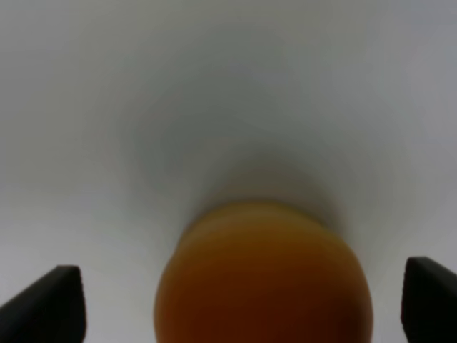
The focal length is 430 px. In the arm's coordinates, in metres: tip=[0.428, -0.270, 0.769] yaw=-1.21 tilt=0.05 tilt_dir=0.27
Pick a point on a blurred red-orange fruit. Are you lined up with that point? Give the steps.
Blurred red-orange fruit: pixel (264, 279)
Where the gripper would land: (244, 281)
Offset right in the image ≈ 0.006 m
Offset up in the image ≈ 0.000 m
Image right, in the arm's axes = (cos(yaw), sin(yaw)) = (cos(-1.21), sin(-1.21)) = (0.353, -0.936)
Image up, in the arm's axes = (-sin(yaw), cos(yaw)) = (0.936, 0.353)
Move = offset right · image right + offset up · image up = 0.006 · (0.353, -0.936) + 0.000 · (0.936, 0.353) = (0.002, -0.006) m
Target = tip + move = (0.428, -0.270) + (0.002, -0.006) = (0.430, -0.276) m
Distance to move = √(0.002² + (-0.006)²) = 0.006 m
Lined up (within 0.02 m)? 0.006 < 0.02, so yes
